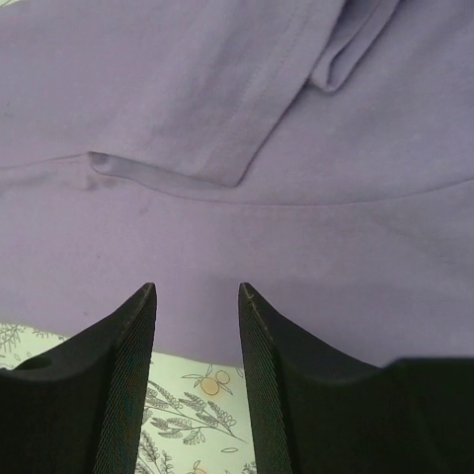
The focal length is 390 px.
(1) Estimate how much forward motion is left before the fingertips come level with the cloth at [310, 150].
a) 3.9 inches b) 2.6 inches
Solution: b) 2.6 inches
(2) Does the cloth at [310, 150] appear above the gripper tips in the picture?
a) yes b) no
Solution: a) yes
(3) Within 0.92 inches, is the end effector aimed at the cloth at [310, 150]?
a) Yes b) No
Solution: b) No
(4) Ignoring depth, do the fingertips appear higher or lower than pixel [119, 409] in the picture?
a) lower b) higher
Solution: b) higher
